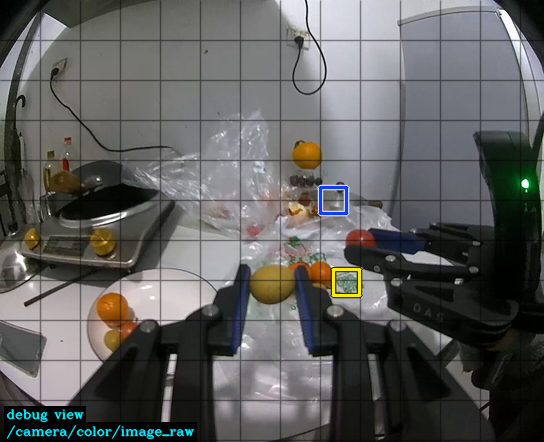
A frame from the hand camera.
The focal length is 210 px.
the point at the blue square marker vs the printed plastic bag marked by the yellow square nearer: The printed plastic bag marked by the yellow square
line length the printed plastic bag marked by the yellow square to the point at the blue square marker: 9.5 inches
